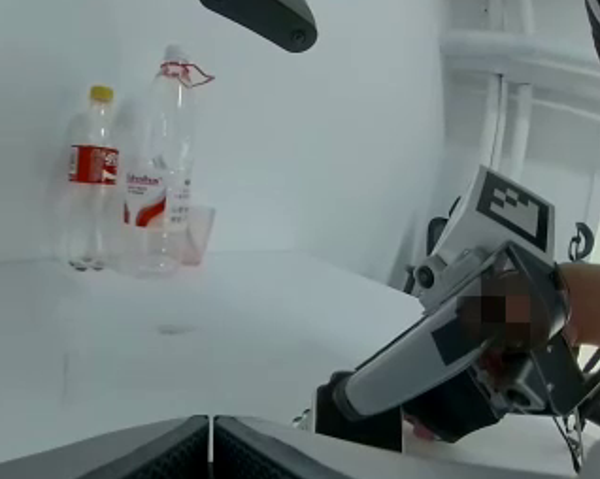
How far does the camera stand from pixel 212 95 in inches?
17.91

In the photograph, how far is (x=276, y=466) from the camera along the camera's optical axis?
0.068 metres

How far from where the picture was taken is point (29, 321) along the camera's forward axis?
0.171m

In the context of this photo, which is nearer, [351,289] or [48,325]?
[48,325]

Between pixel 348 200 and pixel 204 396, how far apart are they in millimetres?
797

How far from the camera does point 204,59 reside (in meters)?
0.418

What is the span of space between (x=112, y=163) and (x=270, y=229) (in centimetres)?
41.8

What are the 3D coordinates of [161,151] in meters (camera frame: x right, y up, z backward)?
(-0.167, 0.116, -0.325)

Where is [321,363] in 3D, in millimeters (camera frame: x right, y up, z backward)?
(27, -128, -289)

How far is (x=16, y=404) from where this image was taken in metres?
0.099

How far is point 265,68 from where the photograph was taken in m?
0.509

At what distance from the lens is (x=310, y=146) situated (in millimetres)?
690

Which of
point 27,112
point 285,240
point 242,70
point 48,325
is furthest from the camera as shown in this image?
point 285,240

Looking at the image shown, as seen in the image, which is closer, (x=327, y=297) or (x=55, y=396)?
(x=55, y=396)

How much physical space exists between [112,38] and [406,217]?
125.0 centimetres

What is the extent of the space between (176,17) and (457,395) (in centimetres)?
54.2

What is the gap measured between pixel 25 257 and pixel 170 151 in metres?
0.251

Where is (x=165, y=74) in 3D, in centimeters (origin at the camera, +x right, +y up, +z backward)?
(-15.8, 22.1, -31.9)

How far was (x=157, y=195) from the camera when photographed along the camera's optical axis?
32.0 centimetres

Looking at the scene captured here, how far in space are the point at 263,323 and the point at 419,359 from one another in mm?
222

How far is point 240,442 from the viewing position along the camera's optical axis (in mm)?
82

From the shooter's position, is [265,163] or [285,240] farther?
[285,240]

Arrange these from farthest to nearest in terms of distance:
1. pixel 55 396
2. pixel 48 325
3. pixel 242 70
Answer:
pixel 242 70, pixel 48 325, pixel 55 396
